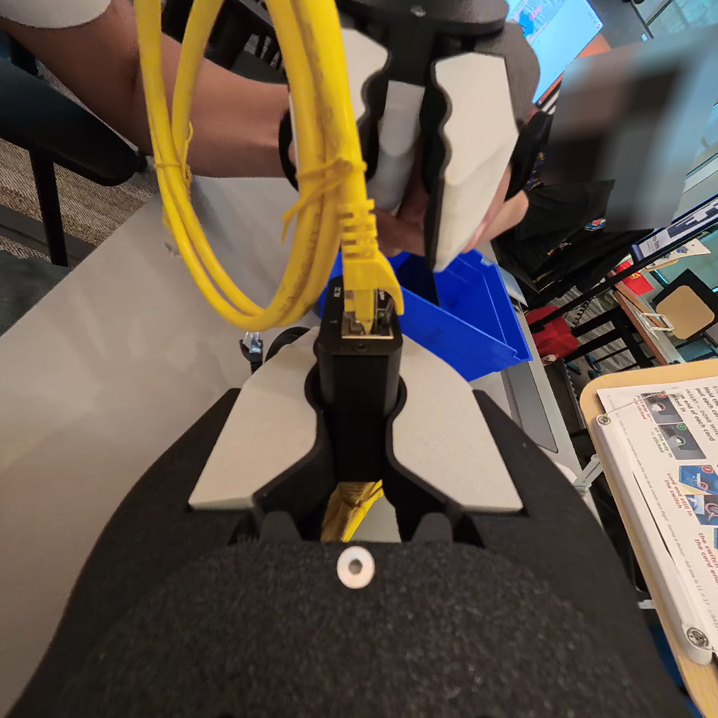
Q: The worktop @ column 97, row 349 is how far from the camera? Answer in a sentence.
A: In this image, the depth of the worktop @ column 97, row 349 is roughly 22.6 centimetres.
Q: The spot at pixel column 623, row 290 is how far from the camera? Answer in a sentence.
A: In this image, the depth of the spot at pixel column 623, row 290 is roughly 234.0 centimetres.
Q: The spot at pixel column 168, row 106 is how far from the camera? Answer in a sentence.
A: In this image, the depth of the spot at pixel column 168, row 106 is roughly 27.8 centimetres.
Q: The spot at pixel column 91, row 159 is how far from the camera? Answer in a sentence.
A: In this image, the depth of the spot at pixel column 91, row 159 is roughly 29.4 centimetres.
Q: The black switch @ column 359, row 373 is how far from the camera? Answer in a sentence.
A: In this image, the depth of the black switch @ column 359, row 373 is roughly 7.5 centimetres.
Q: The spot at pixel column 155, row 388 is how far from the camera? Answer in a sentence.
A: In this image, the depth of the spot at pixel column 155, row 388 is roughly 23.4 centimetres.
